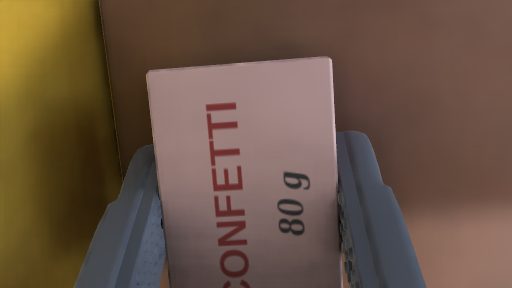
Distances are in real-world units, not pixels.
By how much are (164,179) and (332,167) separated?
0.137 feet

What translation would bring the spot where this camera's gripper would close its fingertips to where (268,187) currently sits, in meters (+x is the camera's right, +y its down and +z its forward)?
(0.004, 0.006, -0.022)

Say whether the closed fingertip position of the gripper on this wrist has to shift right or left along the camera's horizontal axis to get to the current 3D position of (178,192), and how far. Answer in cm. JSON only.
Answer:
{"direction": "left", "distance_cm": 1.8}

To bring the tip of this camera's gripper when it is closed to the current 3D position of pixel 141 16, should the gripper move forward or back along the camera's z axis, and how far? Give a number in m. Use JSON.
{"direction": "forward", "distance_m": 0.018}

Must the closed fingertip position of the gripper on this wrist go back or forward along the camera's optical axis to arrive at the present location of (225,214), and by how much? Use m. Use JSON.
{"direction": "back", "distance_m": 0.020}

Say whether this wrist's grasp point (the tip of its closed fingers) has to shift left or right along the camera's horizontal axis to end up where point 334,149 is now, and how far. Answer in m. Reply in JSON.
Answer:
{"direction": "right", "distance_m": 0.020}

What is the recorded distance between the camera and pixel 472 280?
14.6cm

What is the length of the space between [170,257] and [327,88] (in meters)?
0.058

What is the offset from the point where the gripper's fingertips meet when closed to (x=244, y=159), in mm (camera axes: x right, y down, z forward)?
(-2, -1, -23)

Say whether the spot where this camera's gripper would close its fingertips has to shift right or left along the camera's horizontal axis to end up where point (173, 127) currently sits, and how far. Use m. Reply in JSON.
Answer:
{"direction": "left", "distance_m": 0.019}

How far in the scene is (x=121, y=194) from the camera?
112 millimetres

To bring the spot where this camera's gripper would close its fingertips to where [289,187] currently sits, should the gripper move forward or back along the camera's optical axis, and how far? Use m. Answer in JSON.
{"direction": "back", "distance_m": 0.022}

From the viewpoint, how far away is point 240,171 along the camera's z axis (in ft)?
0.355

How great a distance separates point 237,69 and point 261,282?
5.4 cm

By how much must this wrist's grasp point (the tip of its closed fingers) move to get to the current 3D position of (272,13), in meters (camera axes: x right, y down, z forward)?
(0.007, -0.047, 0.012)

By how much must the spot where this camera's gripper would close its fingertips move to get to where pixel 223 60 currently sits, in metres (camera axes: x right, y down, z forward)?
(-0.010, -0.033, 0.016)

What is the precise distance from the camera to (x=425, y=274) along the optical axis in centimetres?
14.8

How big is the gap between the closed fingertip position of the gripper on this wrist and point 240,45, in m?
0.040

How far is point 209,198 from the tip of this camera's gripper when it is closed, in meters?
0.025

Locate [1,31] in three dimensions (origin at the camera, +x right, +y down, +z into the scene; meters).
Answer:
(-0.062, -0.027, 0.107)
